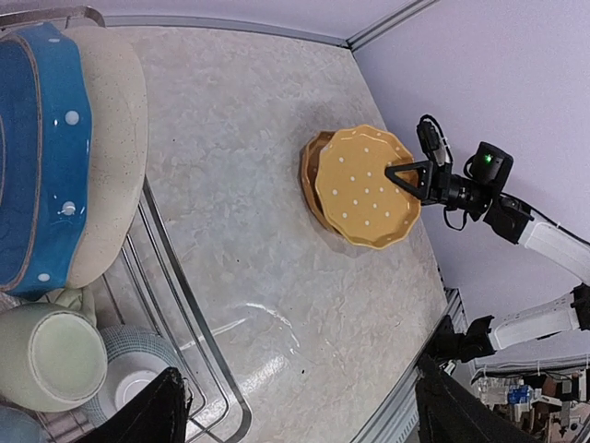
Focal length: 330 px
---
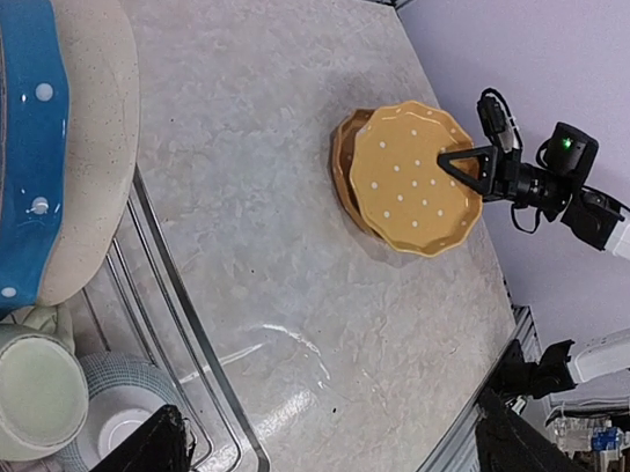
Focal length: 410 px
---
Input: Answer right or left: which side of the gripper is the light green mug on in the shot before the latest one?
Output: Left
